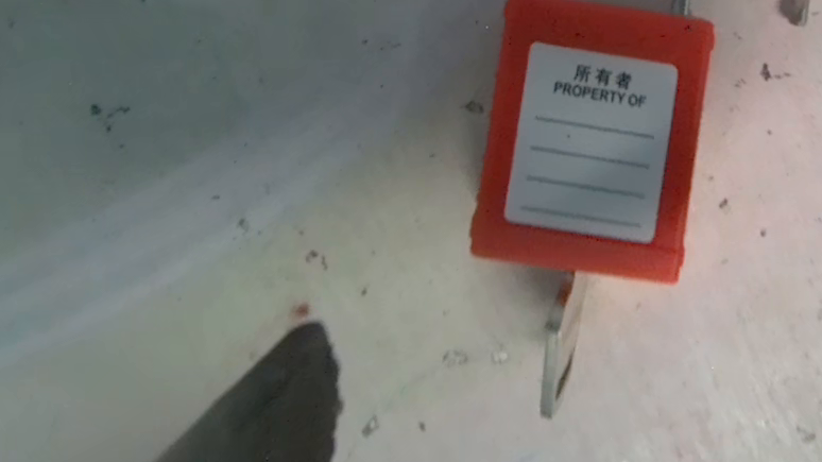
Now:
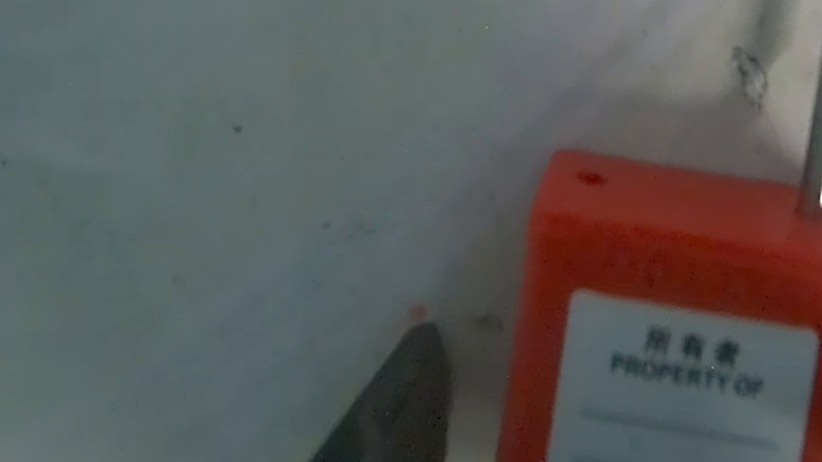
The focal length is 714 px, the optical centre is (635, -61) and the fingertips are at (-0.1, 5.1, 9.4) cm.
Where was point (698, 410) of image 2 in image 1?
[606, 115]
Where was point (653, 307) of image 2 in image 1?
[579, 52]
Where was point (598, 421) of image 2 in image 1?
[546, 122]
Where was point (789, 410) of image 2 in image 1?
[661, 114]
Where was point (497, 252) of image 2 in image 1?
[479, 55]
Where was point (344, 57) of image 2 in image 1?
out of view
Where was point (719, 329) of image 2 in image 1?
[619, 66]
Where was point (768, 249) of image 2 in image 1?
[649, 17]
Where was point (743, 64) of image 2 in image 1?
out of view
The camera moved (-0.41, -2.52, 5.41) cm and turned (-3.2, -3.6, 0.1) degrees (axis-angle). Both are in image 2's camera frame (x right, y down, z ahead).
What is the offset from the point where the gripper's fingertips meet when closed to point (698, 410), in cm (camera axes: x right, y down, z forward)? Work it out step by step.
Same point in image 1: (606, 115)
Lens distortion: small
With the camera's turn undone = (606, 115) rotated by (3.2, 3.6, -0.1) degrees = (651, 73)
Parallax in y = 73 - 410 = -337 px
Pixels from centre = 73 - (-61) = 134 px
Depth = (focal length × move down - pixels from centre × move ahead) / parallax = (714 × (-2.52) - 134 × 5.41) / (-337) = (-1799.28 - 724.94) / (-337) = -2524.22 / (-337) = 7.5 cm
Right of the camera ≈ 0.7 cm
Down from the camera ≈ 4.6 cm
From the fingertips = (right, down, depth) - fingertips = (0.7, 4.6, 7.5) - (-0.1, 5.1, 9.4) = (0.8, -0.5, -1.9) cm
If I closed now, would that point be between the fingertips? maybe
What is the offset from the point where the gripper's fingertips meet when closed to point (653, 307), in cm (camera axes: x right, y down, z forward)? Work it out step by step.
Same point in image 1: (579, 52)
Lens distortion: small
With the camera's turn undone = (579, 52) rotated by (3.2, 3.6, -0.1) degrees = (624, 11)
Parallax in y = 11 - 307 = -296 px
Pixels from centre = 11 - (-61) = 72 px
Depth = (focal length × move down - pixels from centre × move ahead) / parallax = (714 × (-2.52) - 72 × 5.41) / (-296) = (-1799.28 - 389.52) / (-296) = -2188.8 / (-296) = 7.4 cm
Right of the camera ≈ 0.2 cm
Down from the camera ≈ 3.5 cm
From the fingertips = (right, down, depth) - fingertips = (0.2, 3.5, 7.4) - (-0.1, 5.1, 9.4) = (0.3, -1.6, -2.0) cm
If I closed now, would that point be between the fingertips? no
